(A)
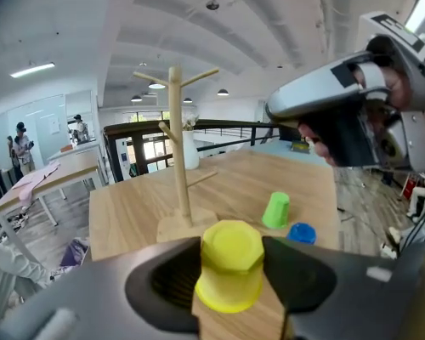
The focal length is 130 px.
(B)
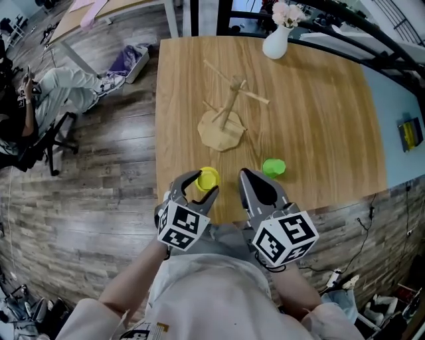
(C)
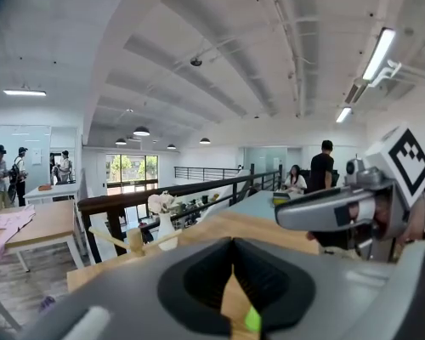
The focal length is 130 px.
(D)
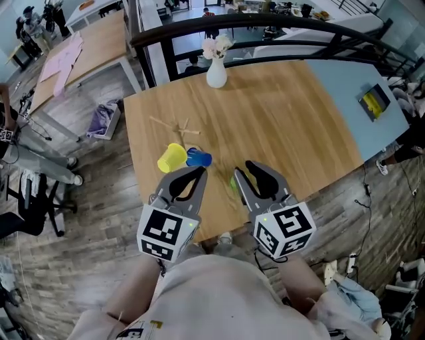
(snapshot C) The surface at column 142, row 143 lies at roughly 6.260m from the camera.
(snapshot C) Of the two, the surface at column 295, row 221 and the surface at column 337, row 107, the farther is the surface at column 337, row 107.
